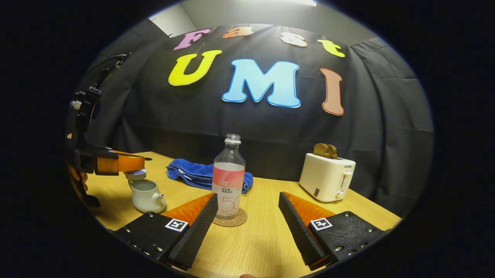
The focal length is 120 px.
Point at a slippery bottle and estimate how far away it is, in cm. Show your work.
Position in the image: (229, 164)
Endpoints: (212, 175), (243, 177)
Apparent size = sqrt((243 - 212)**2 + (177 - 175)**2) = 31 px
True size ~ 5.4 cm
Depth = focal length * true size / apparent size = 120 * 5.4 / 31 = 20.9 cm
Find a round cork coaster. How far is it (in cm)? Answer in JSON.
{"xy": [234, 222], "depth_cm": 20.8}
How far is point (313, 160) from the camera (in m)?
0.406
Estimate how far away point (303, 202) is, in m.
0.107
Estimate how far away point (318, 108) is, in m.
0.502
